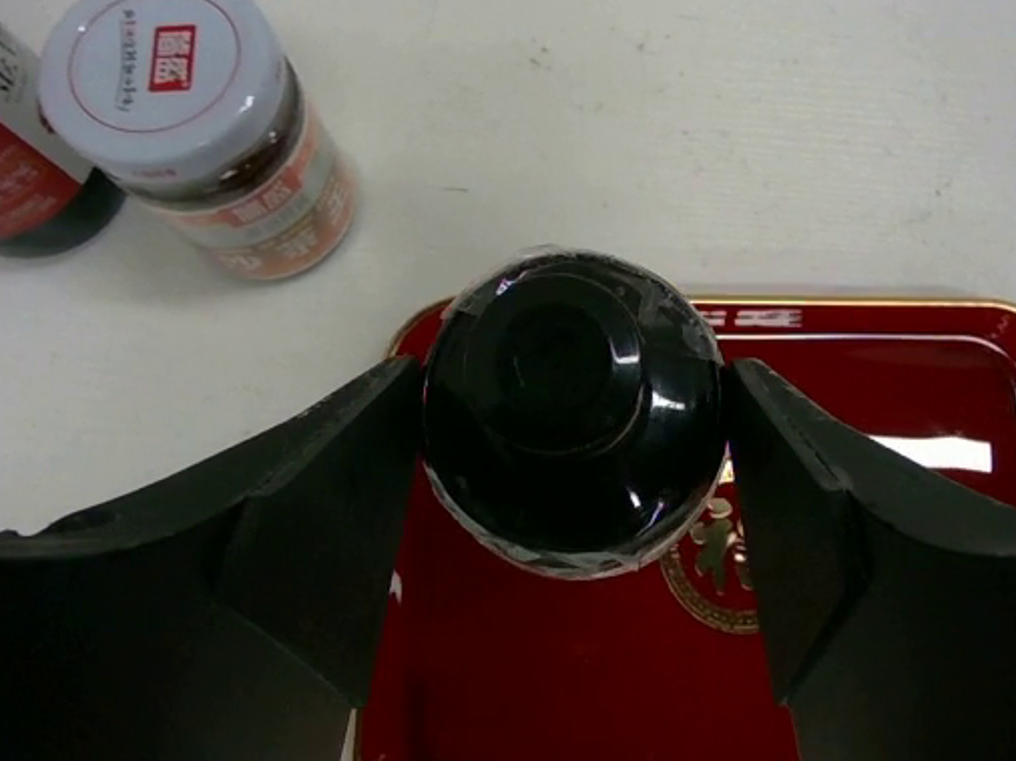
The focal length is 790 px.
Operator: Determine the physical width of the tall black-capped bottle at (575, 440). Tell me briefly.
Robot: Just about 2.1 inches.
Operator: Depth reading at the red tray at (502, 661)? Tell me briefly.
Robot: 9.8 inches, roughly.
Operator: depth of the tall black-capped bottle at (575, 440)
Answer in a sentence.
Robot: The camera is 5.1 inches from the tall black-capped bottle at (575, 440).
